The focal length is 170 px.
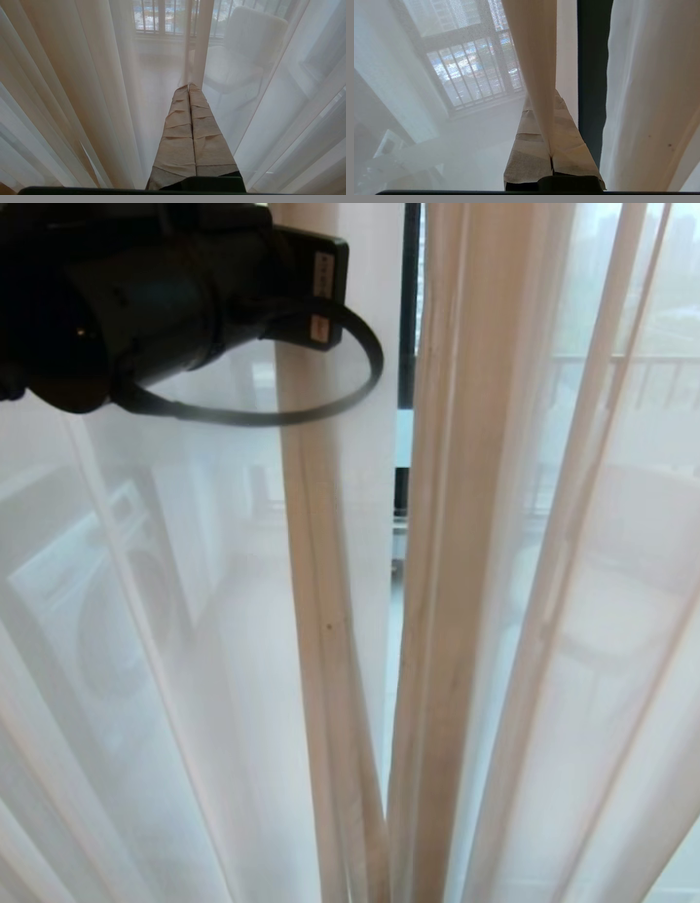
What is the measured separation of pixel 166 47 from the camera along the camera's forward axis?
338mm
